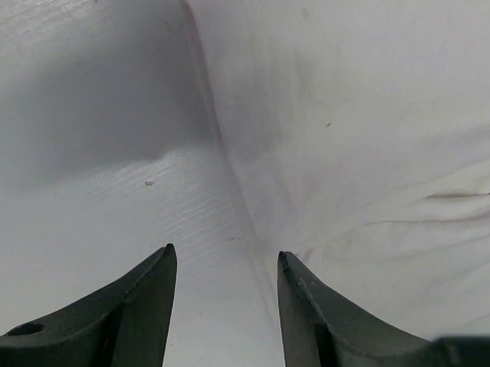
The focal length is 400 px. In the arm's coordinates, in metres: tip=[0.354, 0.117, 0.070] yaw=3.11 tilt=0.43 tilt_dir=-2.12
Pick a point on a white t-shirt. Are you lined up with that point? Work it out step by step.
White t-shirt: at (390, 100)
Spot straight below the gripper: (204, 188)
Error right in the image ≈ 0.093 m
Error up in the image ≈ 0.041 m
Image right, in the arm's axes = (cos(yaw), sin(yaw)) = (cos(3.11), sin(3.11)) = (-1.000, 0.032)
Image up, in the arm's axes = (-sin(yaw), cos(yaw)) = (-0.032, -1.000)
Move = error right × image right + error up × image up = 0.093 × (-1.000, 0.032) + 0.041 × (-0.032, -1.000) = (-0.094, -0.038) m
Goal = tip + move = (0.354, 0.117) + (-0.094, -0.038) = (0.260, 0.079) m
Distance to move = √((-0.094)² + (-0.038)²) = 0.101 m
Lined up (within 0.02 m)? 0.101 ≥ 0.02, so no
